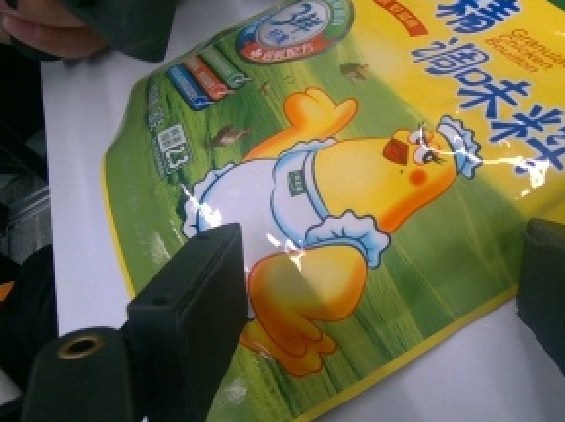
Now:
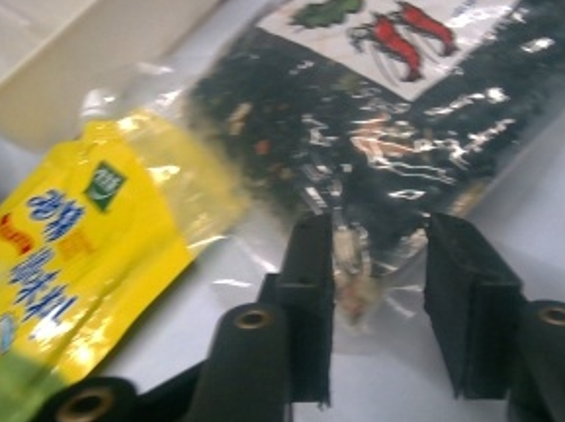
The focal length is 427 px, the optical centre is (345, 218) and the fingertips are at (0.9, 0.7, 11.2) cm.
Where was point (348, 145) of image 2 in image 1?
out of view
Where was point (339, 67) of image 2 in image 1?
out of view
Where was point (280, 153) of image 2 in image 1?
out of view
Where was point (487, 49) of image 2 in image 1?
out of view
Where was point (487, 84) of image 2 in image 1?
out of view
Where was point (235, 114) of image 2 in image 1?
out of view
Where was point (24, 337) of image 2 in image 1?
[502, 164]
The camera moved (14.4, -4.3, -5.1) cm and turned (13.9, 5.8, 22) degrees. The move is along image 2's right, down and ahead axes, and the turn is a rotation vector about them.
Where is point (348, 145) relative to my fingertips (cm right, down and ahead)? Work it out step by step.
Same point in image 1: out of view, so can't triangulate
Estimated depth ≈ 14.0 cm
Right of the camera = (x - centre x) × depth / focal length = (348 - 345) × 14.0 / 427 = 0.1 cm
Down from the camera = (y - centre y) × depth / focal length = (145 - 218) × 14.0 / 427 = -2.4 cm
Offset = (right, down, depth) - fingertips = (0.1, -2.4, 14.0) - (0.9, 0.7, 11.2) = (-0.8, -3.1, 2.8) cm
Between the fingers? no
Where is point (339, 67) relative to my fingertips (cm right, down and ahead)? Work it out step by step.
Same point in image 1: out of view, so can't triangulate
Estimated depth ≈ 15.2 cm
Right of the camera = (x - centre x) × depth / focal length = (339 - 345) × 15.2 / 427 = -0.2 cm
Down from the camera = (y - centre y) × depth / focal length = (67 - 218) × 15.2 / 427 = -5.4 cm
Offset = (right, down, depth) - fingertips = (-0.2, -5.4, 15.2) - (0.9, 0.7, 11.2) = (-1.1, -6.1, 4.0) cm
Between the fingers? no
